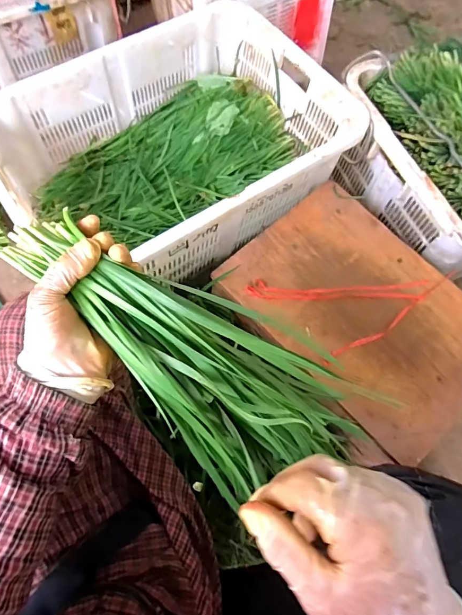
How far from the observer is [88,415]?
0.310 m

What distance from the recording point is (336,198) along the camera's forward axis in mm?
778

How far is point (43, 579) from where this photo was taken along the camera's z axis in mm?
382

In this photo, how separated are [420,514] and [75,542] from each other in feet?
1.162

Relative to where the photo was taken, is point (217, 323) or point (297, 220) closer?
point (217, 323)

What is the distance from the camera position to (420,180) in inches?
28.47

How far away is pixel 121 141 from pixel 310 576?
3.062 ft

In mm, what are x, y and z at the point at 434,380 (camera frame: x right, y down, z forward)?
(335, 122, 666)

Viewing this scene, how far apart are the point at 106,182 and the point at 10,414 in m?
0.700

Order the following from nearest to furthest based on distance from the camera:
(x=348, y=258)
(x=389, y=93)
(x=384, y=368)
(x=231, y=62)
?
1. (x=384, y=368)
2. (x=348, y=258)
3. (x=389, y=93)
4. (x=231, y=62)

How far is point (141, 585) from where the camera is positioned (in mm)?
395

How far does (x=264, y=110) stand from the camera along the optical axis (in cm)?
91.5

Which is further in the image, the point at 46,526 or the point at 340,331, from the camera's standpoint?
the point at 340,331

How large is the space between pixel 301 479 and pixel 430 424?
1.589 feet

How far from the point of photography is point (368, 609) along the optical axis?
214mm

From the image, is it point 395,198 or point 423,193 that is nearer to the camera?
point 423,193

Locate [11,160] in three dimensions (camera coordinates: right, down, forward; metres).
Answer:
(-0.467, -0.313, 0.811)

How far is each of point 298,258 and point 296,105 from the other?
15.81 inches

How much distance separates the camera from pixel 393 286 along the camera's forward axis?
0.720 meters

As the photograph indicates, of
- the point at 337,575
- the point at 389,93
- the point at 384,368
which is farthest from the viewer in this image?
the point at 389,93

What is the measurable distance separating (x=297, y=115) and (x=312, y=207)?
0.908ft

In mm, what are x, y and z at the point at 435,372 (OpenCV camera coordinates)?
(339, 109, 672)

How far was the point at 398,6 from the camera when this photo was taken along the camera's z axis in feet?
4.855
